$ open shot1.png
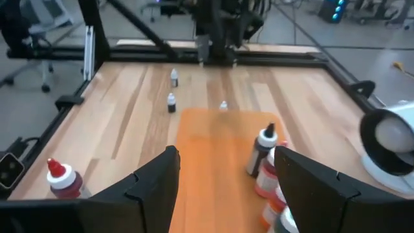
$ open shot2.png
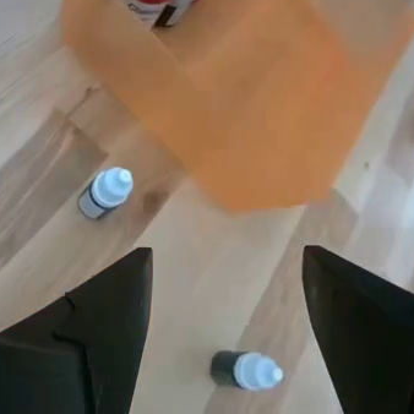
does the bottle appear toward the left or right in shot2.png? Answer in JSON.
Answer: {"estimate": "left"}
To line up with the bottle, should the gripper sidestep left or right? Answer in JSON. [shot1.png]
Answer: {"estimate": "left"}
